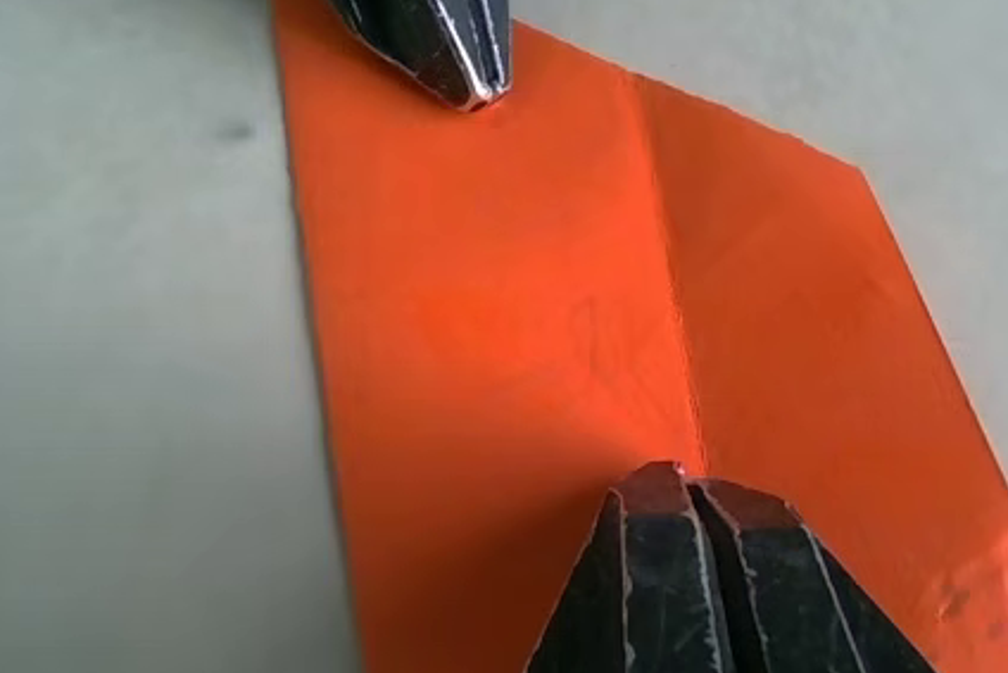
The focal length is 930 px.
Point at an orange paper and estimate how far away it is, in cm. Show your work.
Location: (576, 281)
Opposite edges: (329, 425), (936, 334)
Size in pixels = sqrt((936 - 329)**2 + (425 - 334)**2) = 614 px
Physical size ~ 7.8 cm
Distance = focal length * physical size / size in pixels = 930 * 7.8 / 614 = 11.8 cm
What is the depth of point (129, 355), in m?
0.114
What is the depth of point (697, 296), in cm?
12.0
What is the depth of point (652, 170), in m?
0.129
